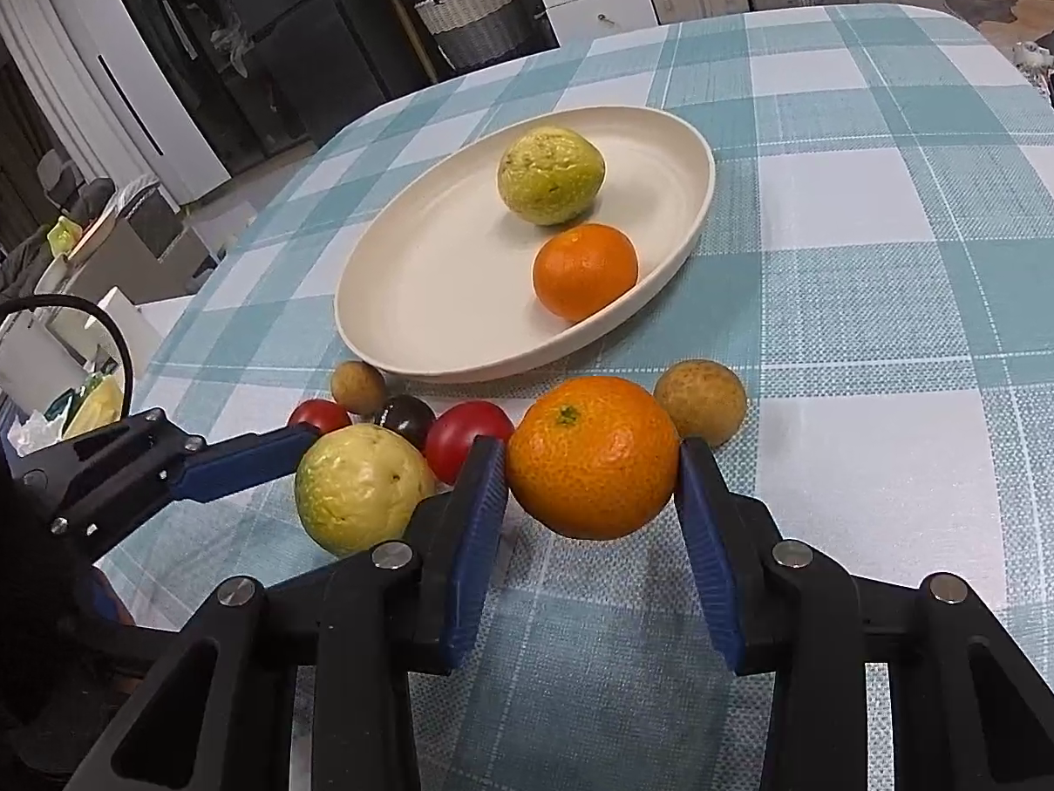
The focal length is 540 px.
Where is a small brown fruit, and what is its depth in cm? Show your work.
Location: (702, 401)
Edges: (680, 362), (731, 438)
Apparent size = sqrt((731 - 680)**2 + (438 - 362)**2) = 92 px
Real size ~ 2.8 cm
Depth = focal length * real size / apparent size = 540 * 2.8 / 92 = 16.4 cm
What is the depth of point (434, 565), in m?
0.077
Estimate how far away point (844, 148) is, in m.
0.250
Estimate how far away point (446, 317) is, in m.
0.251
